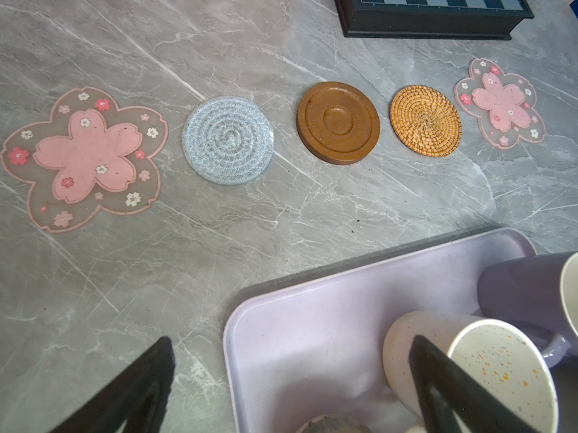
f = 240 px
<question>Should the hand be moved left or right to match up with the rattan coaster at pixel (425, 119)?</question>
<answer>right</answer>
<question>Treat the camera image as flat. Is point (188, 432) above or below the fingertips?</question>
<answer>below</answer>
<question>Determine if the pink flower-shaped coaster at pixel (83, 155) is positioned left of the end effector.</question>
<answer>yes</answer>
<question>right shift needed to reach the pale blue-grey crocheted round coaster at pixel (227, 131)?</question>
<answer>no</answer>
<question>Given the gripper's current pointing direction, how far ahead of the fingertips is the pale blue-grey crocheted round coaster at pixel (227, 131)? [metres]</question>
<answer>around 0.233 metres</answer>
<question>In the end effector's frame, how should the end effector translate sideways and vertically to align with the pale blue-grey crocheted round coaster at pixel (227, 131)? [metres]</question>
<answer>left 0.072 metres; up 0.039 metres</answer>
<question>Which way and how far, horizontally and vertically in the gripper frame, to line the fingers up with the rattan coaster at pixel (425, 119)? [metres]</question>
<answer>right 0.190 metres; up 0.044 metres</answer>
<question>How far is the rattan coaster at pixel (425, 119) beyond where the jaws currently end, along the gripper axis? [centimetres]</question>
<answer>around 29.5 centimetres</answer>
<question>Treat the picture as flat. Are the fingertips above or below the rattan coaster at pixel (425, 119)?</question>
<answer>below</answer>
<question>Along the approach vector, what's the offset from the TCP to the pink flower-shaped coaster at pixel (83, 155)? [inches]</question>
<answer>around 7.7 inches</answer>
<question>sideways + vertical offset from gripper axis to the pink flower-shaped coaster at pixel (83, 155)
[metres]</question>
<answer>left 0.217 metres; up 0.023 metres</answer>
